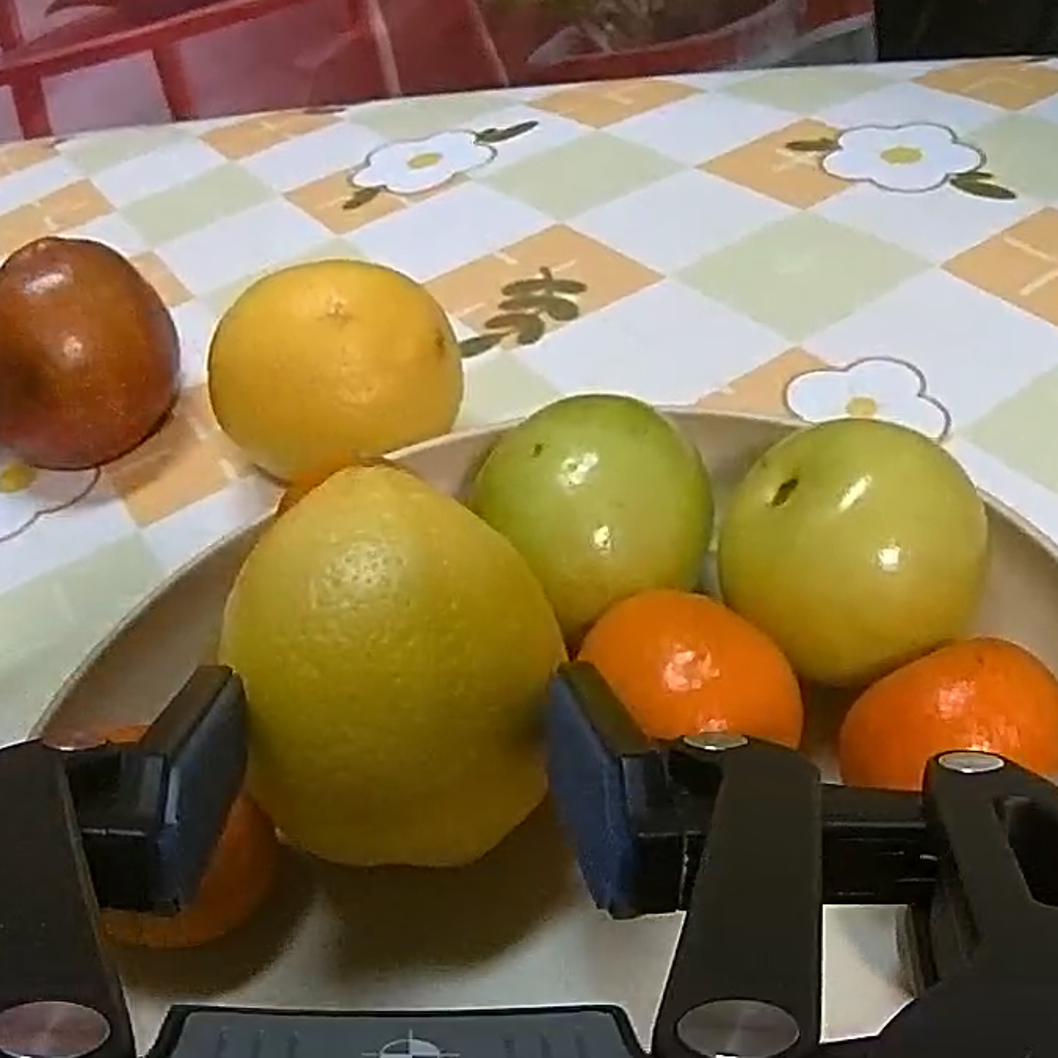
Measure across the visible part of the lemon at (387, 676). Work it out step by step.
Real span ~ 4.8 cm
Edges: (362, 864), (415, 476)
Span in pixels = sqrt((415 - 362)**2 + (864 - 476)**2) = 392 px
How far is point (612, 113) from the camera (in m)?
0.446
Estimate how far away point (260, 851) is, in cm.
18.2
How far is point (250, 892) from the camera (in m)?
0.182
